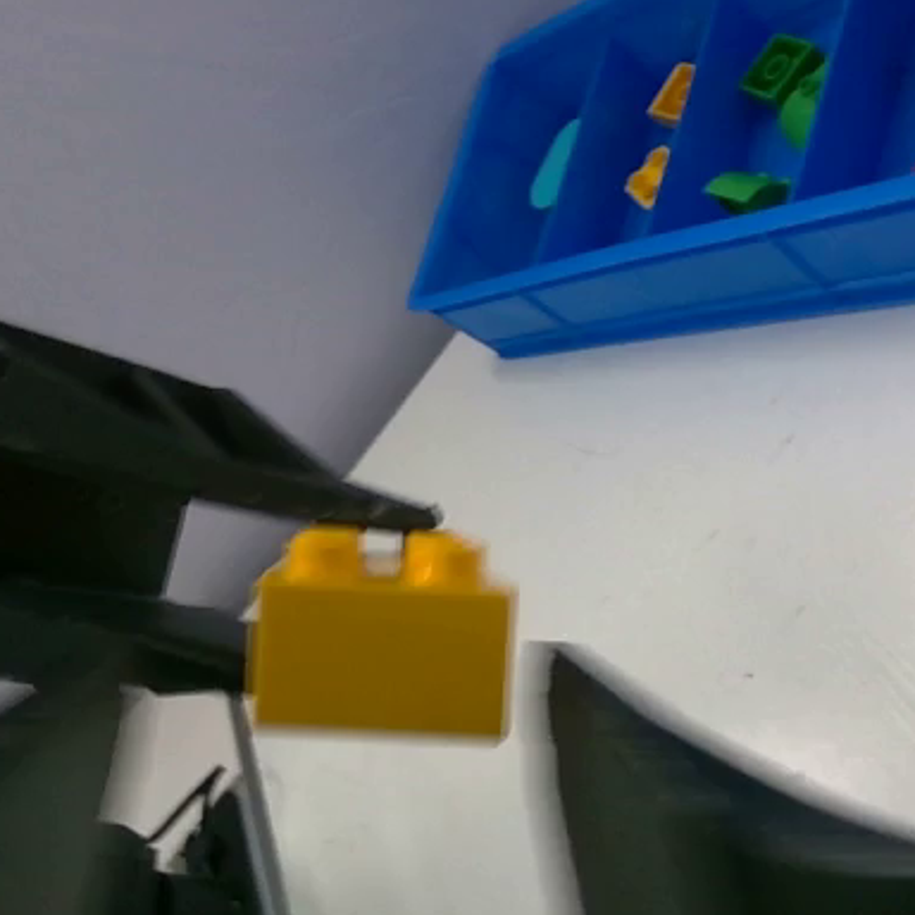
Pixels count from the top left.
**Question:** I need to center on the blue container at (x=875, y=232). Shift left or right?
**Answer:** right

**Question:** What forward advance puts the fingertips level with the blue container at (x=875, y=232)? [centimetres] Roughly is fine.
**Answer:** 26 centimetres

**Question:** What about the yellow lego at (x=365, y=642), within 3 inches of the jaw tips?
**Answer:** yes

